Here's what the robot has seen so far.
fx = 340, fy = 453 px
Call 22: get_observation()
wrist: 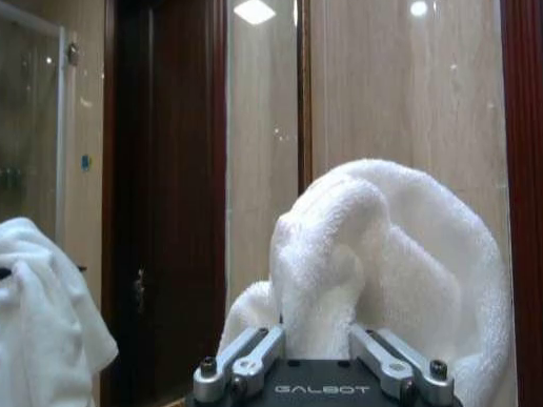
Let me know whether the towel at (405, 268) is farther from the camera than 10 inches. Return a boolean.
false
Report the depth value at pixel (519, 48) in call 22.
22.0 inches
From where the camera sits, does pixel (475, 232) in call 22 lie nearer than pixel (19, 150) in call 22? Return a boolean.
true
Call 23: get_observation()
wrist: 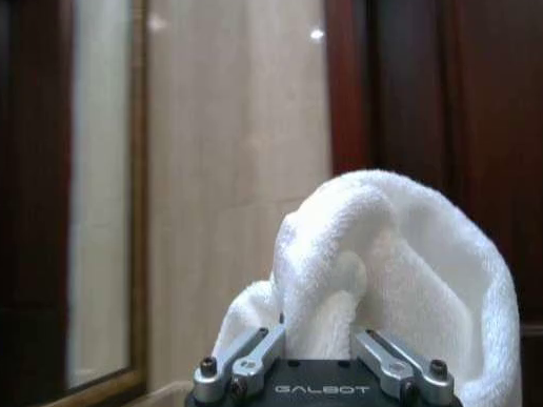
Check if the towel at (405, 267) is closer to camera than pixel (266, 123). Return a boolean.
true
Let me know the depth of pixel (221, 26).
31.4 inches
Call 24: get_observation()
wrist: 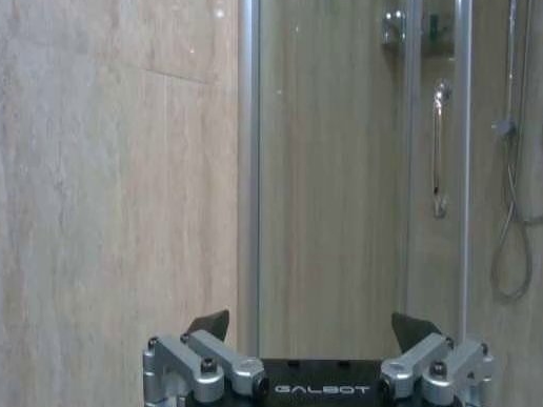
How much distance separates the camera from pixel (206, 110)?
27.5 inches
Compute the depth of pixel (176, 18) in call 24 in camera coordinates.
25.6 inches
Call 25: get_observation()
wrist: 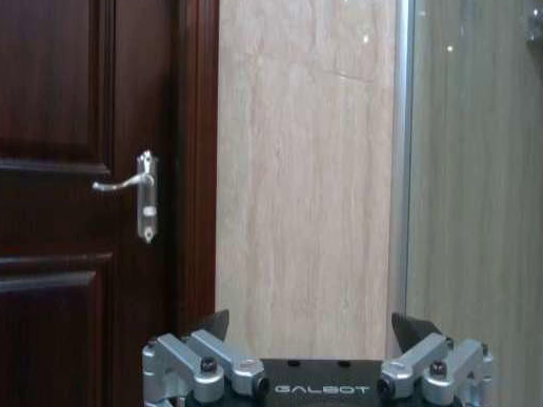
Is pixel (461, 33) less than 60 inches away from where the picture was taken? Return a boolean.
true
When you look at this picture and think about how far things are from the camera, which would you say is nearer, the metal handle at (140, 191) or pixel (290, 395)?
pixel (290, 395)
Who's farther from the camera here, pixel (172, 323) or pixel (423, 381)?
pixel (172, 323)
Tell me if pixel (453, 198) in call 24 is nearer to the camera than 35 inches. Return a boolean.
true
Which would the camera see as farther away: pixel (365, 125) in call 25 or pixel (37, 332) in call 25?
pixel (365, 125) in call 25
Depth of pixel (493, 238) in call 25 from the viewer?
26.3 inches
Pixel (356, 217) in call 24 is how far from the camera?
43.1 inches
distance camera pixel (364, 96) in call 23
24.4 inches
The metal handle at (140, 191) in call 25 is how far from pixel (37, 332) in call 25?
10.9 inches
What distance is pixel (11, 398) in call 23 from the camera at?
46.1 inches
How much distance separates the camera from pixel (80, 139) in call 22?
65.1 inches
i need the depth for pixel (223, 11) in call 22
42.9 inches
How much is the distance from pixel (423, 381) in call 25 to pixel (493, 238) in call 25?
26.8 inches
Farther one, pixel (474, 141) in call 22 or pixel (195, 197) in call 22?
pixel (195, 197) in call 22
